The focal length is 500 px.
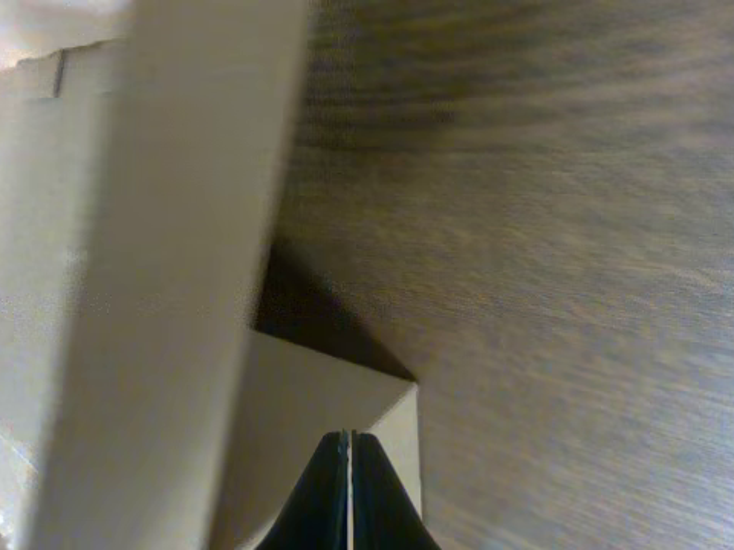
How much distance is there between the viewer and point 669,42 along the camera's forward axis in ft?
0.34

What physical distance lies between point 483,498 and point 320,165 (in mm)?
132

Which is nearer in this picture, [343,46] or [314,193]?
[343,46]

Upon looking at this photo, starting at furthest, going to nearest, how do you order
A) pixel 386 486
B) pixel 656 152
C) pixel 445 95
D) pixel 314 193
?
pixel 314 193, pixel 445 95, pixel 656 152, pixel 386 486

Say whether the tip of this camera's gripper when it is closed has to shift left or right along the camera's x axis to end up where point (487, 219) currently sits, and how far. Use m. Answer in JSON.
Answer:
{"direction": "right", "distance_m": 0.037}

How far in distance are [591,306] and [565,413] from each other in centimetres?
3.6

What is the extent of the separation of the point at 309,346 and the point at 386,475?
0.451ft

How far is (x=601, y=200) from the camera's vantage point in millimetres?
121

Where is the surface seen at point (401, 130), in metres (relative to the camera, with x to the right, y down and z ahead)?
(0.010, -0.043, 0.148)

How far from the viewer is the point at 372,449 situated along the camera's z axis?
0.270 ft

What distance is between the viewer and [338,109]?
0.16m

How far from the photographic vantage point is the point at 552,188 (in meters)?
0.13

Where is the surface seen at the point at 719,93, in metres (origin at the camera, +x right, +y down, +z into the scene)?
(0.071, -0.037, 0.101)

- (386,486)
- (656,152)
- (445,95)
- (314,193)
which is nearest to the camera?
(386,486)

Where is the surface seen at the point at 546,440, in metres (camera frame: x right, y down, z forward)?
(0.055, 0.051, 0.154)

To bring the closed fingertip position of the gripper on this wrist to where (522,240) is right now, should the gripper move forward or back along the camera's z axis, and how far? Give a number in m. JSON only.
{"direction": "forward", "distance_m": 0.042}

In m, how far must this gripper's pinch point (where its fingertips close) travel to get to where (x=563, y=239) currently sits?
0.08

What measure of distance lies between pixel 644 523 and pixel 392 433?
0.256 feet

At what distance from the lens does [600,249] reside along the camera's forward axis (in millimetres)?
126

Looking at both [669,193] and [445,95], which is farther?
[445,95]

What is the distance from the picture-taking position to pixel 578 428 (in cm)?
14.7

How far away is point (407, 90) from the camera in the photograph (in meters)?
0.14

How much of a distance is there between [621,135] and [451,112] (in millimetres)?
43

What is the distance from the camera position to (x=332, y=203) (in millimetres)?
174

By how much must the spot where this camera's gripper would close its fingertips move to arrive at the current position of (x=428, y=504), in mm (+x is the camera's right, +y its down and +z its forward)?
(28, 57, 103)

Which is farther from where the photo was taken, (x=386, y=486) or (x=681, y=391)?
(x=681, y=391)

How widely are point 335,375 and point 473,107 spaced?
10.2 centimetres
